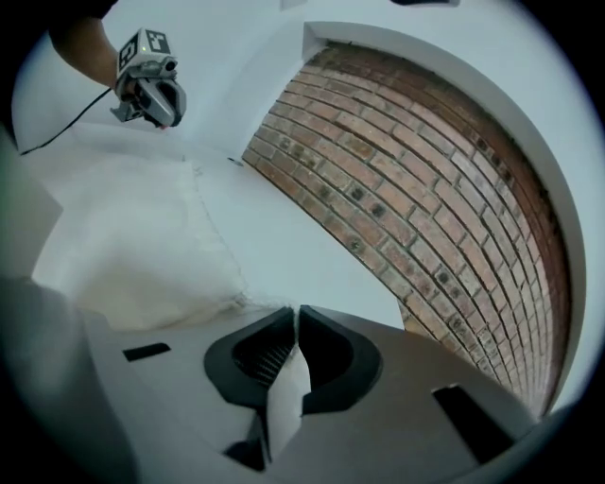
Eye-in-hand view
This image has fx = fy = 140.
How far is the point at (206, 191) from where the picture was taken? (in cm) about 22.0 cm
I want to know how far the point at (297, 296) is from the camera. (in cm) about 16.7 cm
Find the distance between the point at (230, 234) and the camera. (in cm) about 17.9 cm
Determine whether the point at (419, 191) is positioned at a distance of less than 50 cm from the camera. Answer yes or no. yes
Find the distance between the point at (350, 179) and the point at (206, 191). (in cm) about 37.8 cm
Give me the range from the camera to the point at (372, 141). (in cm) about 35.7 cm
